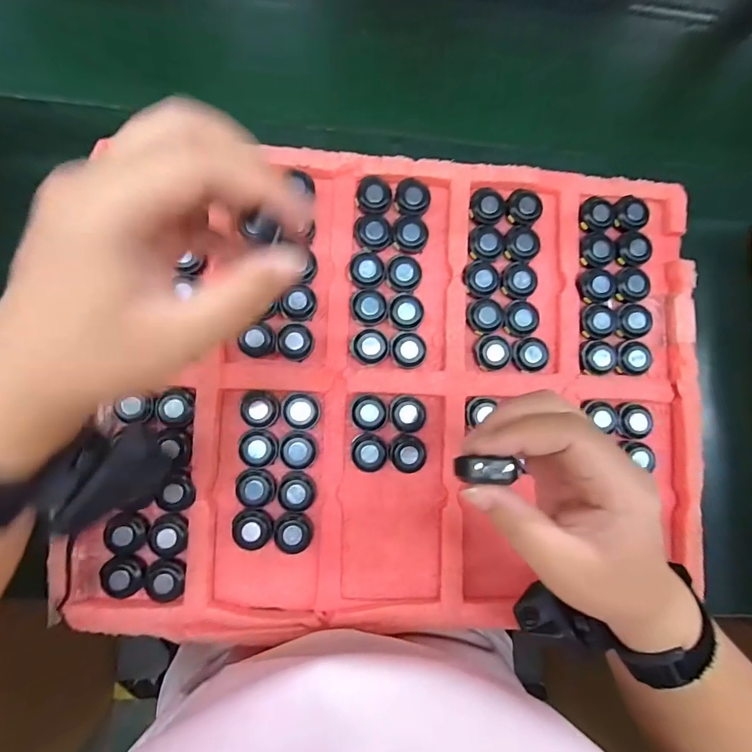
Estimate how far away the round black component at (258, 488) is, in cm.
31.2
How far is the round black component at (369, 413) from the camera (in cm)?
32.1
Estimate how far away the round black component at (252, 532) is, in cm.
31.0
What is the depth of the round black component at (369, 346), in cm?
32.5
